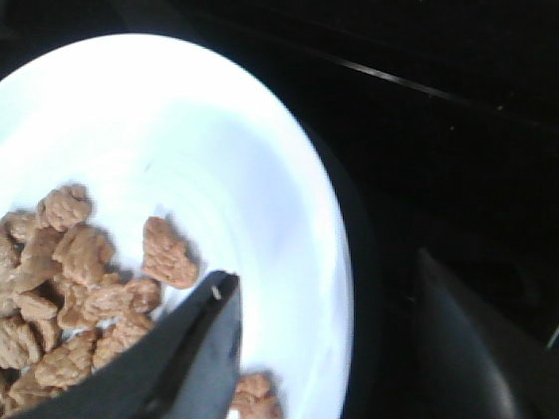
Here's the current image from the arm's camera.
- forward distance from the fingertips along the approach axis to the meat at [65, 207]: 69 mm
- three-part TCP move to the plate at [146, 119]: left by 67 mm, up by 23 mm, forward by 82 mm
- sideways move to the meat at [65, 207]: left by 97 mm
